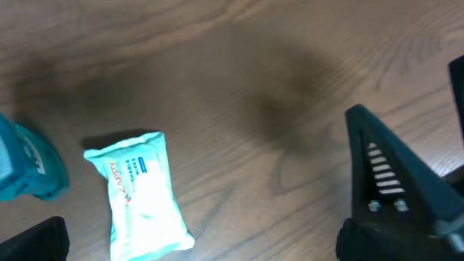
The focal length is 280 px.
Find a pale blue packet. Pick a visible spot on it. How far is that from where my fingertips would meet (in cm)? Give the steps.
Where the fingertips would meet: at (198, 234), depth ≈ 9.5 cm
Pale blue packet: at (150, 233), depth ≈ 26.4 cm
Forward = object depth − fingertip depth = 26.4 − 9.5 = 16.9 cm
Right of the fingertips ≈ -4.7 cm
Down from the fingertips ≈ 6.0 cm
Total distance = √(forward² + right² + down²) = √(16.9² + (-4.7)² + 6.0²) = 18.5 cm
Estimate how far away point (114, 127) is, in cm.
30.3
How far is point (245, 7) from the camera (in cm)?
38.3
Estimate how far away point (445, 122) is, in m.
0.425
